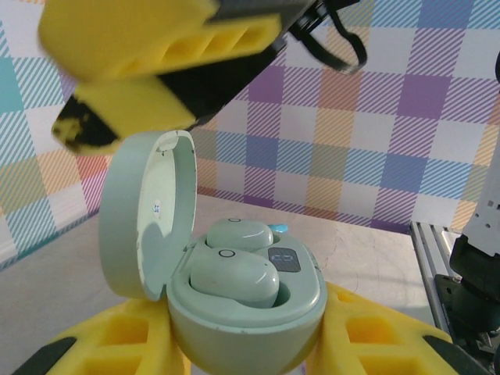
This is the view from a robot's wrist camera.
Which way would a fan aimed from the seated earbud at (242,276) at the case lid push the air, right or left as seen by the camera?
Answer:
left
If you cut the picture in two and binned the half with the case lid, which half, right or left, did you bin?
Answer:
left
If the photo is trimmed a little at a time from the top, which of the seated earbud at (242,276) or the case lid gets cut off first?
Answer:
the case lid
